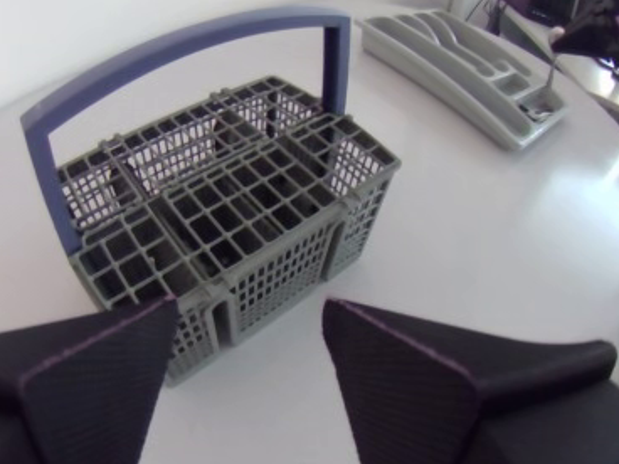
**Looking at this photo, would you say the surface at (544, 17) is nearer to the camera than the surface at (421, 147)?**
No

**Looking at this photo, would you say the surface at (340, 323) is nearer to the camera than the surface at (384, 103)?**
Yes

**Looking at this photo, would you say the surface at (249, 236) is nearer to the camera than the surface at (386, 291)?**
Yes

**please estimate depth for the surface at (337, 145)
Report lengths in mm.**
267

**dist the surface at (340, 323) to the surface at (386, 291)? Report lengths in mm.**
251

